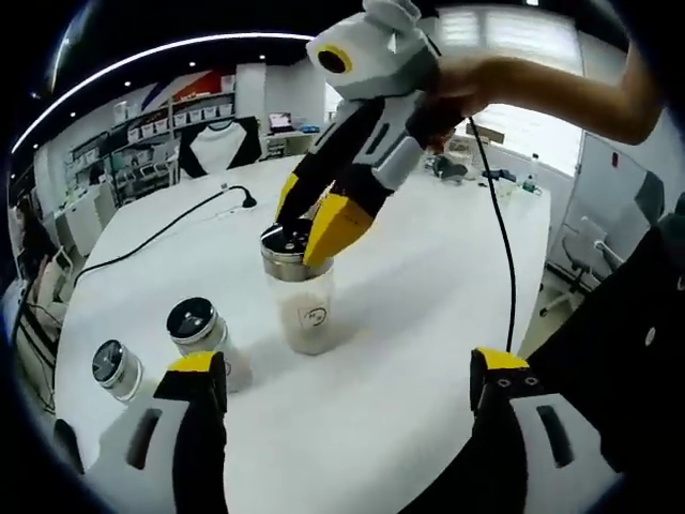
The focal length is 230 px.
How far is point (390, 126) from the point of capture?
4.65 inches

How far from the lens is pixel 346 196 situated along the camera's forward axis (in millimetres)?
121

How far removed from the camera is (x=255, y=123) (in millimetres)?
964

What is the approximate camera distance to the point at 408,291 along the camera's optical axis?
0.293m

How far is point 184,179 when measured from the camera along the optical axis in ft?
2.927

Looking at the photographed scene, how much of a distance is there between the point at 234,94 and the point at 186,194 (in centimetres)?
451.2

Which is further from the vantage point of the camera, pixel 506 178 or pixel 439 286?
pixel 506 178

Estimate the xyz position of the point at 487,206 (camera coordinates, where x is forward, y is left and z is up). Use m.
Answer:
(0.623, -0.446, 0.160)

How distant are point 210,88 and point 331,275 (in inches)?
207.88

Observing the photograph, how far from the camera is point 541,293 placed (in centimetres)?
135.7

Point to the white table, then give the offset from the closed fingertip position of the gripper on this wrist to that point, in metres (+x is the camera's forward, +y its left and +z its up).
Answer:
[428,311], offset (0.139, -0.100, -0.019)

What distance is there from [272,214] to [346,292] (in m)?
0.290

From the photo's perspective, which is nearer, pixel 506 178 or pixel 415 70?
pixel 415 70

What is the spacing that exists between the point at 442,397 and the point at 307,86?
16.951 ft

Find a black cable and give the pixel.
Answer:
[161,230]

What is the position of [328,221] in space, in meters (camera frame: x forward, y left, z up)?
(0.125, 0.012, 0.019)

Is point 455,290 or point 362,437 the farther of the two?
point 455,290

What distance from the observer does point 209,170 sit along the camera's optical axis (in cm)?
93.5

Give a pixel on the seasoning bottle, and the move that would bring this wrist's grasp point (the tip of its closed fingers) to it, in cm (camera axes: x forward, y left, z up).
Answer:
(303, 311), offset (4.6, 3.4, 0.7)

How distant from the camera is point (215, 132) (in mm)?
912
